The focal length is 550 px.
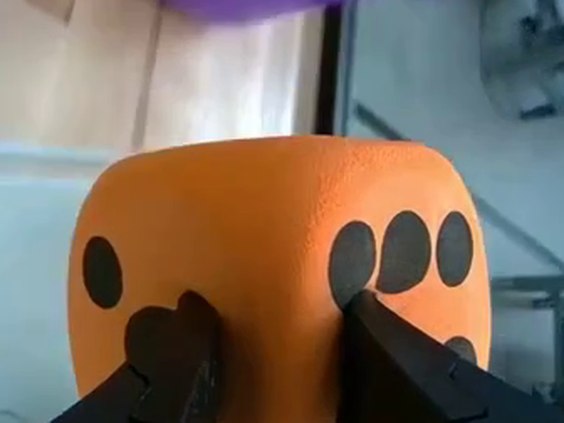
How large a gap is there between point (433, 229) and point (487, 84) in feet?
11.17

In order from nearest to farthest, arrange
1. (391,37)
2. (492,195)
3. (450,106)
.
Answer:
(391,37) → (450,106) → (492,195)

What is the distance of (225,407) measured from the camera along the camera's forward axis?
0.09 meters

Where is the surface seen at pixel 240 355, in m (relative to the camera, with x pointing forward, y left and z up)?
(0.091, 0.007, -0.024)

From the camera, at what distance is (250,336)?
0.09 m

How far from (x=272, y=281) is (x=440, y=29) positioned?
3.04 metres

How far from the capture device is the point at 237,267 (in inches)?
3.58

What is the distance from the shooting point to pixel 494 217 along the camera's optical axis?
9.962 ft

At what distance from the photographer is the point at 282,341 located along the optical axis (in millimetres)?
88

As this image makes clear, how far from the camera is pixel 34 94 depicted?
0.771 feet

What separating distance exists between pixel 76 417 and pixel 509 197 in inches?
134.85

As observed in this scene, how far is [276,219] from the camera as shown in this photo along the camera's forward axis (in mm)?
91

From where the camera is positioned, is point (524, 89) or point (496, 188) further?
point (524, 89)

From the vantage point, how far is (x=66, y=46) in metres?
0.25

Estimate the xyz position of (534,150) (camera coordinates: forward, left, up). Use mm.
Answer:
(3658, -1611, 390)

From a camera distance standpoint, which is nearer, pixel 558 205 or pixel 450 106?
pixel 450 106

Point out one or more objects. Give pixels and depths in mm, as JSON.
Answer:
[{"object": "die", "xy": [271, 301], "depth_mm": 88}]

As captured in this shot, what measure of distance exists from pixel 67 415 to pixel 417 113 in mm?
2590
